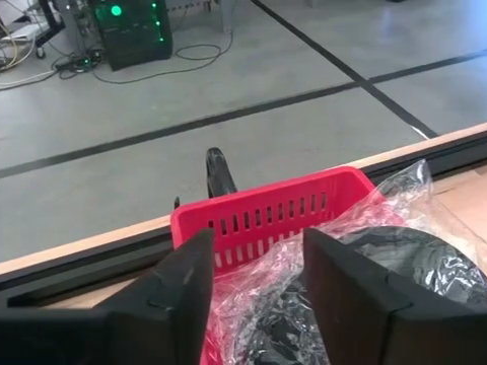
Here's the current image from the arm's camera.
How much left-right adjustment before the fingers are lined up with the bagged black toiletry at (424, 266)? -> right: 0.067 meters
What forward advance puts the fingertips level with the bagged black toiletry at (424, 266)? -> ~0.016 meters
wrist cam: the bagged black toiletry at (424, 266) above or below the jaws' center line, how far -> down: 0.020 meters
